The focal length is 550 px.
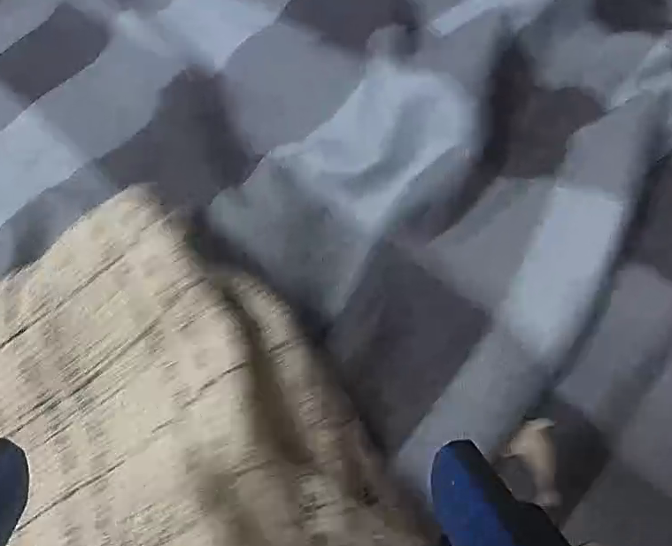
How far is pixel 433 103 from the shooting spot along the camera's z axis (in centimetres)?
25.2

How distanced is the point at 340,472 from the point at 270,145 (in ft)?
0.482

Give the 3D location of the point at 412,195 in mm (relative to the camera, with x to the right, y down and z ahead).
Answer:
(33, -33, 230)

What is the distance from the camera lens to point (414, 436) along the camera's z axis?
18.3cm

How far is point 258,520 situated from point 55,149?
0.201 meters

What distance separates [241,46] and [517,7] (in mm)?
164

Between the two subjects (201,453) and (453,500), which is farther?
(201,453)

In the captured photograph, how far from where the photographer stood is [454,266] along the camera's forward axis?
0.706 feet

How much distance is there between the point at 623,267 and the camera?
7.92 inches

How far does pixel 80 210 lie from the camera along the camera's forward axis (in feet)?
0.730

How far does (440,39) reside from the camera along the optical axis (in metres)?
0.271

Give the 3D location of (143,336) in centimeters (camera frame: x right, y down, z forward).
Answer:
(-6.1, 2.0, 16.6)

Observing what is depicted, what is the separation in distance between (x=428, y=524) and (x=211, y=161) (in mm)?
174

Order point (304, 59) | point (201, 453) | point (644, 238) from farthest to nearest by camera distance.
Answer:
point (304, 59) → point (644, 238) → point (201, 453)

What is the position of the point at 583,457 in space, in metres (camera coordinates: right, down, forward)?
(0.090, 0.062, 0.172)

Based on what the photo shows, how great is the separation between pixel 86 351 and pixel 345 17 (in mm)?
224

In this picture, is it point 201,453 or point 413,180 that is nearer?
point 201,453

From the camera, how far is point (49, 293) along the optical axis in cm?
17.5

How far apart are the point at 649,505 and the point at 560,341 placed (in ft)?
0.236

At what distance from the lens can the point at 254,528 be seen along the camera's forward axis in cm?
13.8

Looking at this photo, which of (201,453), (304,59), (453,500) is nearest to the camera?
(453,500)

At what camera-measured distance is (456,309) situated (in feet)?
0.681

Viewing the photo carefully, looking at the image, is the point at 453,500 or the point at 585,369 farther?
the point at 585,369
